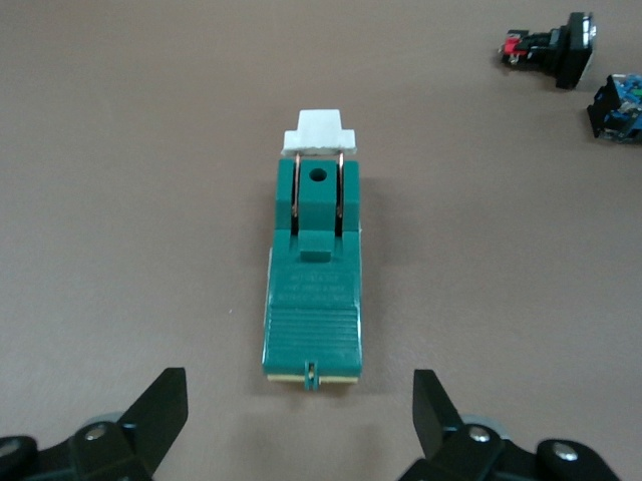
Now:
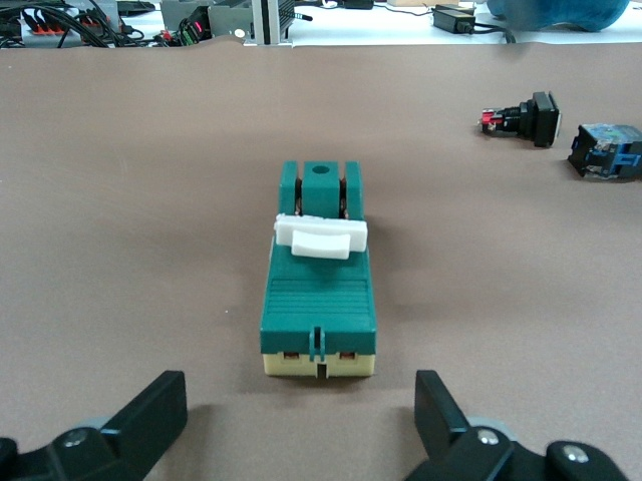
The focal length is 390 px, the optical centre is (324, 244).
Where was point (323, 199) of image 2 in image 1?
[320, 214]
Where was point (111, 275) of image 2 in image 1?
[117, 264]
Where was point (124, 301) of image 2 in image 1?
[134, 296]
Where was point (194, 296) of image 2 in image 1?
[198, 291]
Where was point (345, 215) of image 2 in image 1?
[341, 229]
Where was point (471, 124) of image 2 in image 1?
[492, 47]
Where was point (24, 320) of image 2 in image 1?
[47, 316]
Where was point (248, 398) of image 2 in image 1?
[253, 401]
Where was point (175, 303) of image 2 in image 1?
[181, 299]
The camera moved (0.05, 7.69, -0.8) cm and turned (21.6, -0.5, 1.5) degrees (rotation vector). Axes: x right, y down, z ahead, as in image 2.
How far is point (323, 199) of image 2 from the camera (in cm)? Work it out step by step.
Match in image 1: (320, 214)
Lens distortion: small
Corrected for the turn = (320, 214) rotated by (-21.6, 0.5, -1.5) degrees = (325, 365)
Shift in y = 365 - 199 = 166 px
Pixels from centre = 365 - 244 = 121 px
Depth = (focal length · move down - pixels from centre · move ahead) / shift = (390 · 7.69 - 121 · (-0.8)) / 166 = (2999.1 - (-96.8)) / 166 = 3095.9 / 166 = 18.7 cm
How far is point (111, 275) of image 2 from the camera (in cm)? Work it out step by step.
Match in image 1: (117, 264)
Lens distortion: small
Corrected for the turn = (117, 264) rotated by (-21.6, 0.5, -1.5) degrees = (104, 428)
Shift in y = 428 - 275 = 153 px
Pixels from centre = 428 - 244 = 184 px
Depth = (focal length · move down - pixels from centre · move ahead) / shift = (390 · 7.69 - 184 · (-0.8)) / 153 = (2999.1 - (-147.2)) / 153 = 3146.3 / 153 = 20.6 cm
